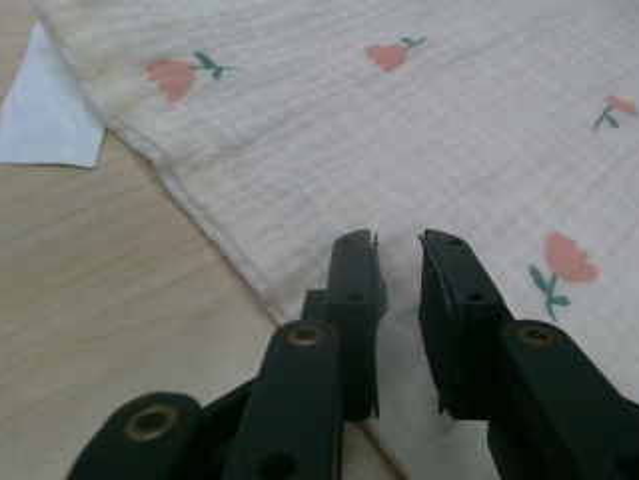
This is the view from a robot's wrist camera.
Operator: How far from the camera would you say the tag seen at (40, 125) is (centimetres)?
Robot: 13.4 centimeters
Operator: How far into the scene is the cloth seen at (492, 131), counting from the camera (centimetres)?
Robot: 15.3 centimeters
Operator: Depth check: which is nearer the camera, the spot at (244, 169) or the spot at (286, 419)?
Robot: The spot at (286, 419)
